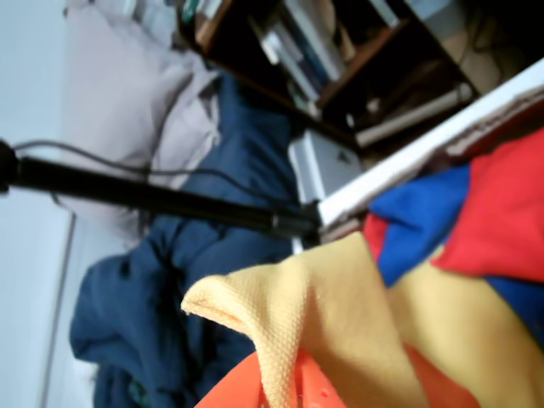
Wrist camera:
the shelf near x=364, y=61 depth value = 51.6 cm.
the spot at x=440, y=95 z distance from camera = 58.6 cm.
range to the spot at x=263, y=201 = 56.3 cm.
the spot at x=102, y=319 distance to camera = 54.5 cm.
